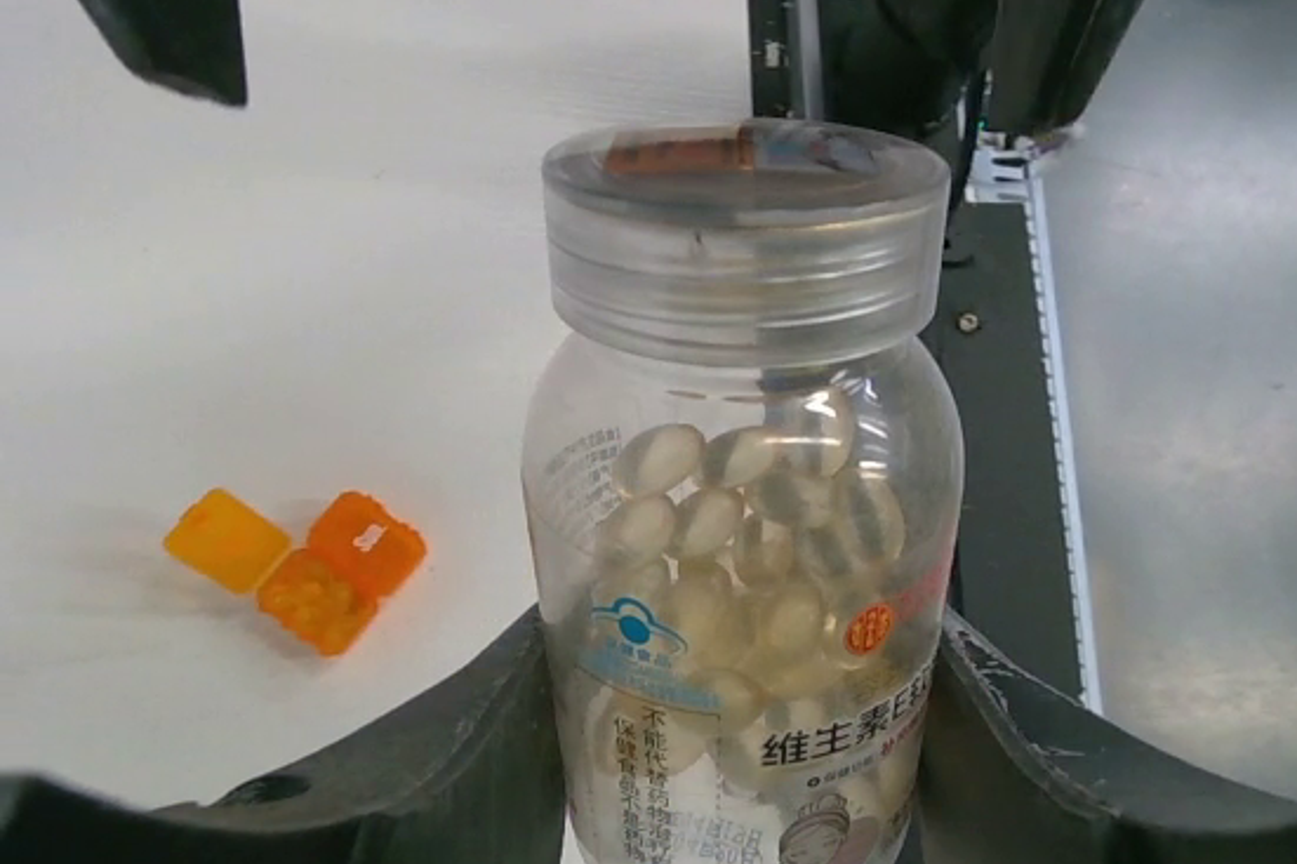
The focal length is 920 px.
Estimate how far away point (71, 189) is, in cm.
38.2
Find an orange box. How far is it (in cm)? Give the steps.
Location: (368, 547)
Endpoints: (325, 509), (405, 575)
Apparent span = √((405 - 325)² + (575 - 509)²) = 104 px
Actual span ≈ 4.0 cm
Depth = focal length · actual span / apparent span = 920 · 4.0 / 104 = 35.4 cm
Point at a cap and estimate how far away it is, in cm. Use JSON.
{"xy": [761, 241], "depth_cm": 7.5}
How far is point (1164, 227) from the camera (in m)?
0.502
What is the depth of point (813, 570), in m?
0.092
